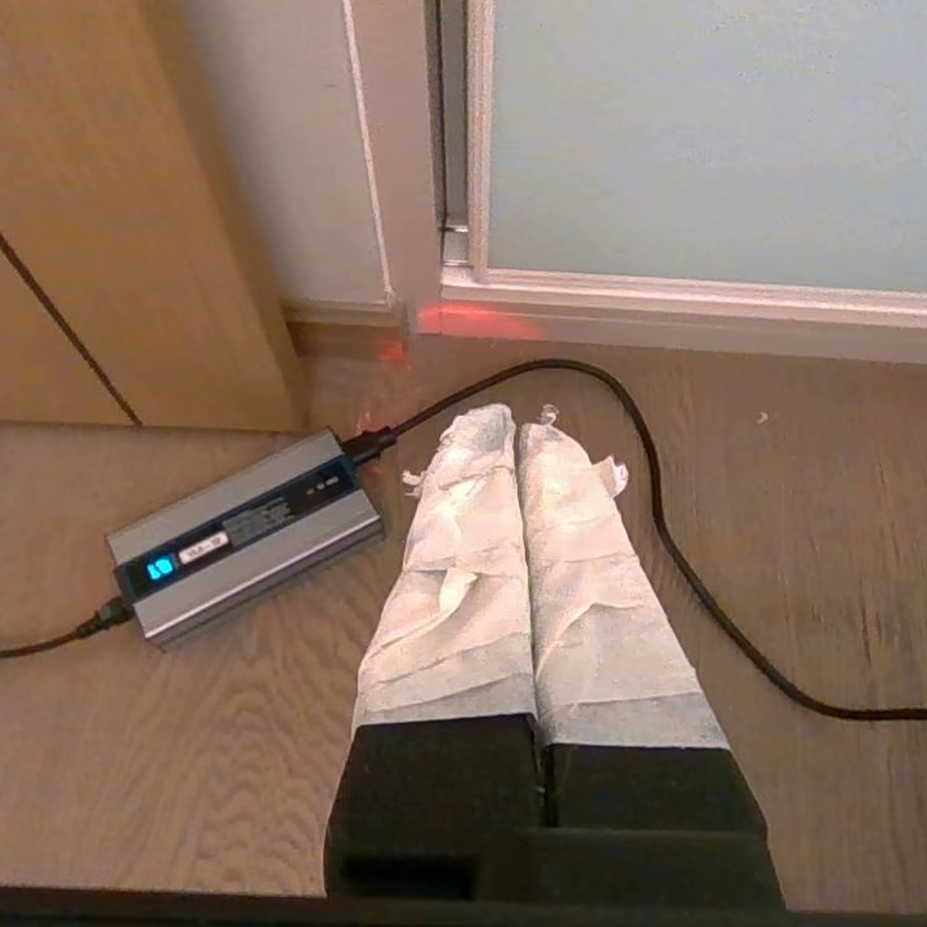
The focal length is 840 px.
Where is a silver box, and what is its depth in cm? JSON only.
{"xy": [247, 536], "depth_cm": 74.6}
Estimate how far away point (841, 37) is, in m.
0.551
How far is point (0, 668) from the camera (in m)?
0.765
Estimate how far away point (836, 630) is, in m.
0.737
